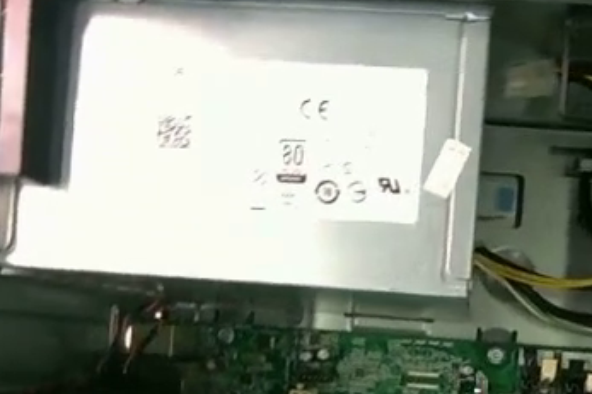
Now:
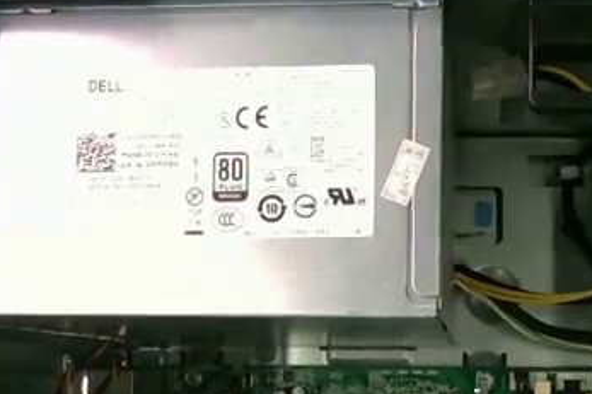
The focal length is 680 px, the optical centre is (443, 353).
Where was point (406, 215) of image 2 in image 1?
[446, 206]
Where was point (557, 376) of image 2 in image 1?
[562, 355]
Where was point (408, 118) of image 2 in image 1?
[452, 119]
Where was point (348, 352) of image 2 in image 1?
[371, 320]
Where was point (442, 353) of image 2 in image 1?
[458, 327]
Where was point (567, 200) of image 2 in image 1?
[584, 191]
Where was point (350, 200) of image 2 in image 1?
[397, 189]
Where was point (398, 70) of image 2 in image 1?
[446, 76]
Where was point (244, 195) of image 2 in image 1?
[304, 178]
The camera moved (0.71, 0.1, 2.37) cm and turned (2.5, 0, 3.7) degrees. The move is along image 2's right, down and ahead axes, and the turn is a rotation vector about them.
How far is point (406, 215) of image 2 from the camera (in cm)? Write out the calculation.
Same point in image 1: (446, 206)
Lens distortion: small
Without the rotation = (446, 206) rotated by (-2.5, 0, -3.7) degrees = (438, 237)
Disparity in x = 438 - 406 = 32 px
Pixels from centre = 438 - 443 = -5 px
Depth = (focal length × move right - pixels from centre × move ahead) / disparity = (680 × 0.71 - (-5) × 2.37) / 32 = (482.8 - (-11.85)) / 32 = 494.65 / 32 = 15.5 cm
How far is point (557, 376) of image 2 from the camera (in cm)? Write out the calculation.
Same point in image 1: (562, 355)
Lens distortion: small
Without the rotation = (562, 355) rotated by (-2.5, 0, -3.7) degrees = (563, 377)
Disparity in x = 563 - 557 = 6 px, too small to triangulate
Depth ≈ 29.6 cm
